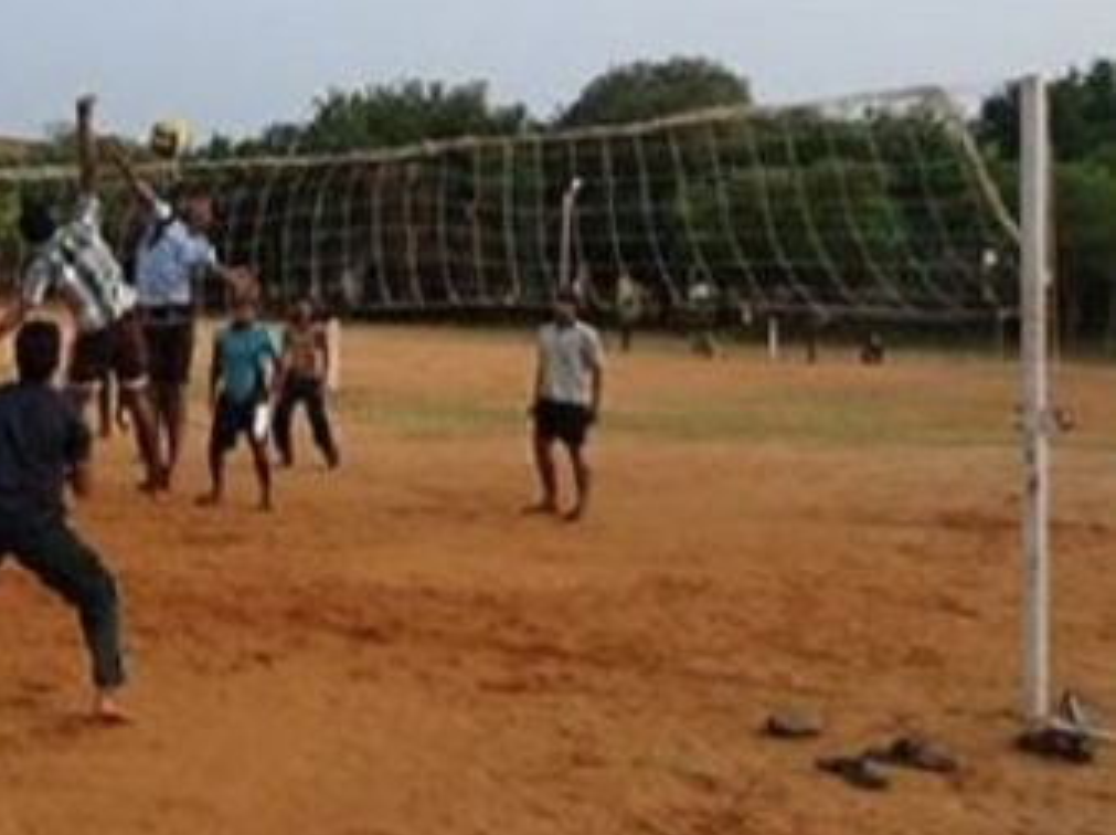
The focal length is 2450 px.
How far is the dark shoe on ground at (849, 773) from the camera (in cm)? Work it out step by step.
Endpoints: (815, 762), (889, 777)
True span ≈ 27.6 cm
Span in pixels = √((889 - 815)² + (777 - 762)²) = 76 px
Distance = focal length × true span / span in pixels = 2450 × 27.6 / 76 = 889.7 cm
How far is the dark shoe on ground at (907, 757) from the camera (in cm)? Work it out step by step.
Endpoints: (866, 752), (959, 766)
True span ≈ 35.5 cm
Span in pixels = √((959 - 866)² + (766 - 752)²) = 94 px
Distance = focal length × true span / span in pixels = 2450 × 35.5 / 94 = 925.3 cm
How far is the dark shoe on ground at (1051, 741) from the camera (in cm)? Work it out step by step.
Endpoints: (1016, 735), (1096, 752)
True span ≈ 31.1 cm
Span in pixels = √((1096 - 1016)² + (752 - 735)²) = 82 px
Distance = focal length × true span / span in pixels = 2450 × 31.1 / 82 = 929.2 cm
